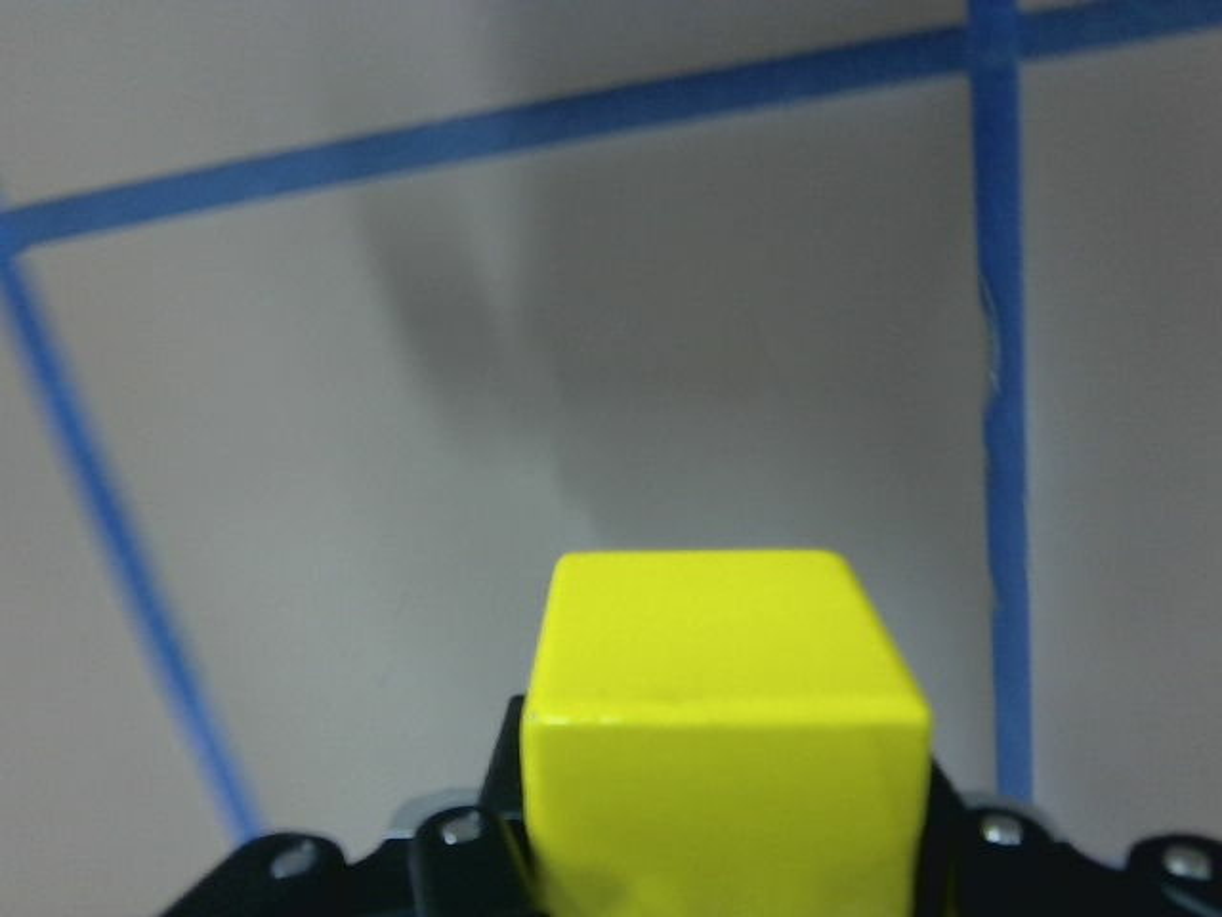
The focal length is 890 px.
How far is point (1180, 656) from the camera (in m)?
0.246
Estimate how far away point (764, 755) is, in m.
0.110
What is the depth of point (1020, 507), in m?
0.234
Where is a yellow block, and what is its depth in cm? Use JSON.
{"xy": [728, 715], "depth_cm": 11.0}
